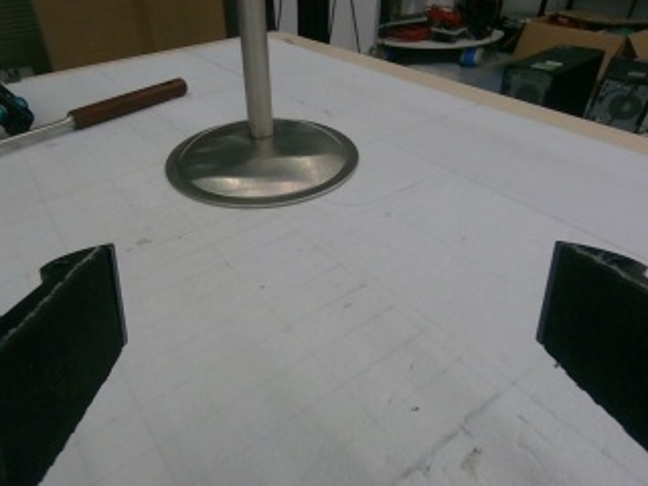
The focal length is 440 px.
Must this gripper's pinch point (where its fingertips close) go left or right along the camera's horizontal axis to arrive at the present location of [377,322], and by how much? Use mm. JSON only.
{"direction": "right", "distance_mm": 26}

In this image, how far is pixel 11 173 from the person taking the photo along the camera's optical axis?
326mm

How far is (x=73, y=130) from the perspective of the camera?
1.295 ft

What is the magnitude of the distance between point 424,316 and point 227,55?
521 mm

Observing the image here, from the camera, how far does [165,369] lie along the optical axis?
0.595 ft

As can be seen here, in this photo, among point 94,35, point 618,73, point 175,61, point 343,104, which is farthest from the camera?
point 618,73

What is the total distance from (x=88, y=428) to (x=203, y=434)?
4.4cm

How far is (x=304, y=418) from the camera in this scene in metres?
0.166

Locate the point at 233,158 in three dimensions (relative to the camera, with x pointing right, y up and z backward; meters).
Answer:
(-0.067, 0.062, -0.320)

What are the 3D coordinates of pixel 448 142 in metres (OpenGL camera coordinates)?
(0.099, 0.080, -0.363)

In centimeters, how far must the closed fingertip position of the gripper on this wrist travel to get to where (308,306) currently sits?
10.4

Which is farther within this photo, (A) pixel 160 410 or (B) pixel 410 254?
(B) pixel 410 254

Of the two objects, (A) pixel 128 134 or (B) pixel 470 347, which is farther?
(A) pixel 128 134

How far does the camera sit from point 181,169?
31.7 cm

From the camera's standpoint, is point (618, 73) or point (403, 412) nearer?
point (403, 412)

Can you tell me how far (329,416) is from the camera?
0.167 metres

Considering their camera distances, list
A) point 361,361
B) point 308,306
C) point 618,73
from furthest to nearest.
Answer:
point 618,73, point 308,306, point 361,361

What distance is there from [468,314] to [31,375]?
0.616 ft

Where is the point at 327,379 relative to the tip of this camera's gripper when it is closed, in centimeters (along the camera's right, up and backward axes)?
(0.3, -4.9, -6.7)

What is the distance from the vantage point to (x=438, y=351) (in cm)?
19.3

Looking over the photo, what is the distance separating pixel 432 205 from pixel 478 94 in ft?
0.741

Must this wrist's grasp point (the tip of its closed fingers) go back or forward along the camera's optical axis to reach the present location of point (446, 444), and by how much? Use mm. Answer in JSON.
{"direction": "forward", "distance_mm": 47}

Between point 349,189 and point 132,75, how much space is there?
0.388m

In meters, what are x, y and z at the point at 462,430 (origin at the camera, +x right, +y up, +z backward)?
(0.050, -0.068, -0.164)

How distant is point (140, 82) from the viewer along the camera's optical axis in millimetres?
513

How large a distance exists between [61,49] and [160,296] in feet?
5.525

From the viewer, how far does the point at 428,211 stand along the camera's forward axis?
0.282 metres
